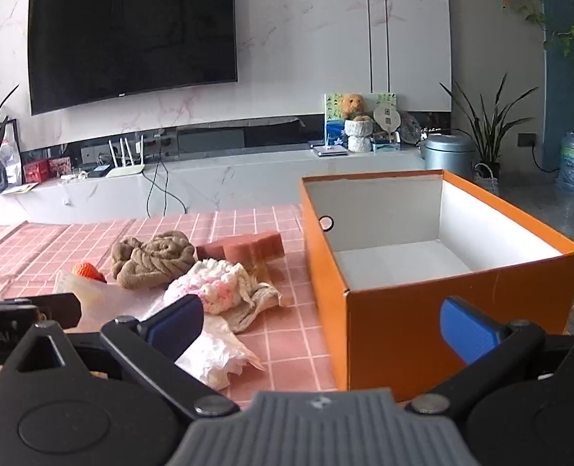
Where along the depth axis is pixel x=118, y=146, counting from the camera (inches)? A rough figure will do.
It's roughly 71 inches from the lens.
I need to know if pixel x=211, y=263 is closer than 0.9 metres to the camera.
yes
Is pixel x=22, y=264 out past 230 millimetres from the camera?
yes
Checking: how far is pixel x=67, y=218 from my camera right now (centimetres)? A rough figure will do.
Roughly 169 centimetres from the viewpoint.
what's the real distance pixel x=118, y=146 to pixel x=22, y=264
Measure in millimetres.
They're about 1419 millimetres apart.
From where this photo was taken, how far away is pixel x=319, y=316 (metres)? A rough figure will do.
Roughly 0.39 metres from the viewpoint.
